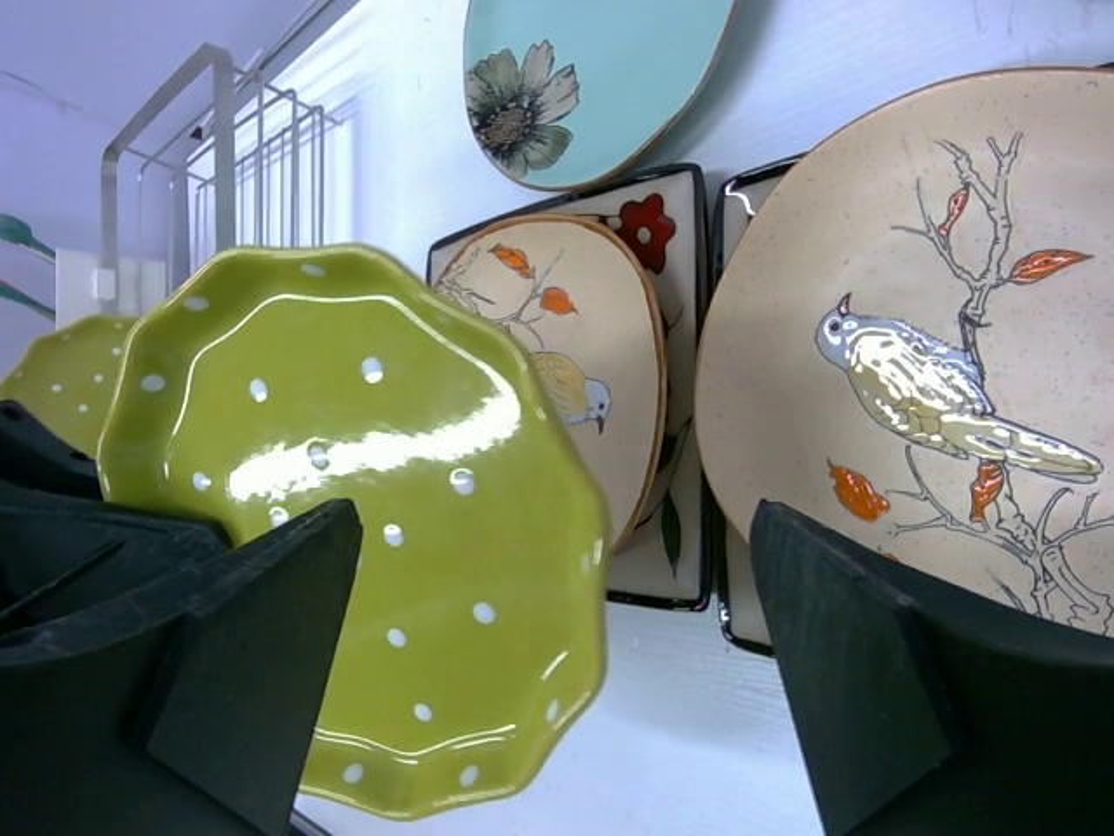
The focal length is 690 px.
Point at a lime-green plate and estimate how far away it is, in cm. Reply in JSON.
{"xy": [300, 378], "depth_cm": 22.9}
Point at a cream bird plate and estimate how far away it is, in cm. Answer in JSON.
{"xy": [554, 279], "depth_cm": 37.1}
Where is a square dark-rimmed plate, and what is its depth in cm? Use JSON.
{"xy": [655, 208], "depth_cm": 33.1}
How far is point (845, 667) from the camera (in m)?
0.100
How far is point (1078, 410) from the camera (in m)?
0.217
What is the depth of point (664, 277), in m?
0.330
